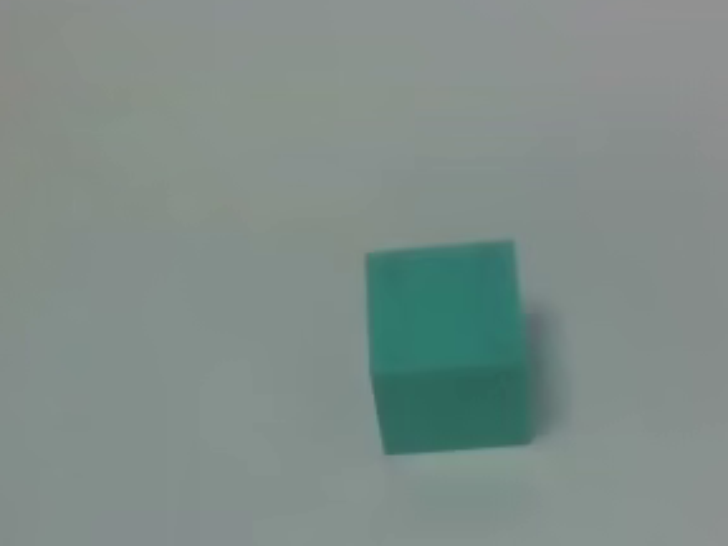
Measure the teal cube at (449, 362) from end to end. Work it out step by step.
True size ≈ 5.4 cm
Opposite edges: (440, 246), (456, 447)
Size in the image = sqrt((456 - 440)^2 + (447 - 246)^2) = 202 px
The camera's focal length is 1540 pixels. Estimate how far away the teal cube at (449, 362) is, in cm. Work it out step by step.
Distance from the camera = focal length * true size / size in the image = 1540 * 5.4 / 202 = 41.2 cm
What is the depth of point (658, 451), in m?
0.409
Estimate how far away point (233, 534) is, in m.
0.411
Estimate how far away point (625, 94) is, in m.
0.490
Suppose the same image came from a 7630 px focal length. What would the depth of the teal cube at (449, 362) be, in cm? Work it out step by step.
Distance from the camera = focal length * true size / size in the image = 7630 * 5.4 / 202 = 204.0 cm
